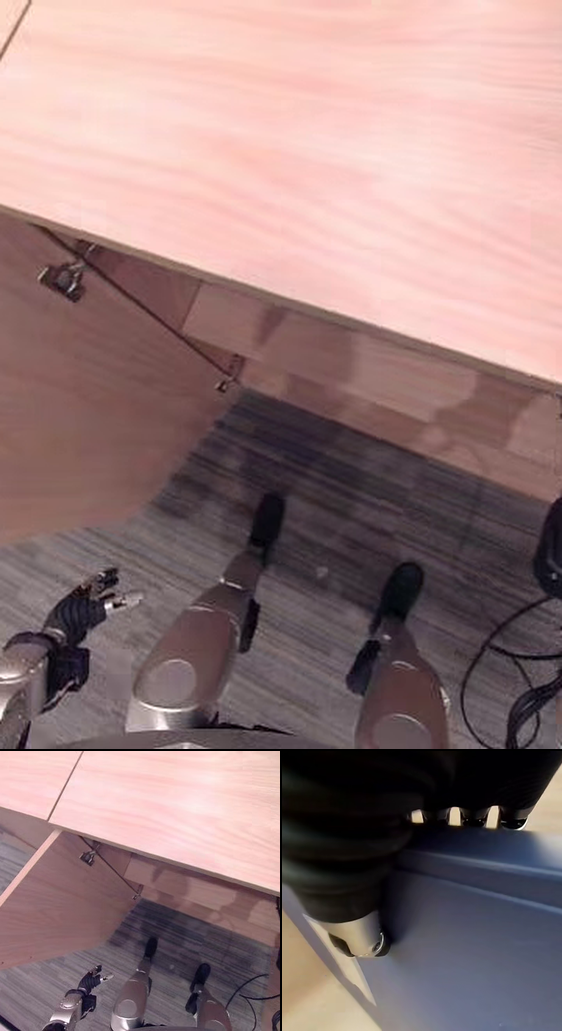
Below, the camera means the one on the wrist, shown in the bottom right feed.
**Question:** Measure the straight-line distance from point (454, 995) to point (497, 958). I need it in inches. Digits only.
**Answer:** 1.8

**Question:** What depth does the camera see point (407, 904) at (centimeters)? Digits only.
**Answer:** 8.2

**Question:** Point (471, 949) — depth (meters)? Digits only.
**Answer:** 0.073

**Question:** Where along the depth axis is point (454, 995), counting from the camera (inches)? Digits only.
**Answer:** 3.9

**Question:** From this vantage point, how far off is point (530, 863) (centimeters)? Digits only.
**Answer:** 4.9

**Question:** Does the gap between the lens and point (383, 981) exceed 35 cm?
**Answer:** no

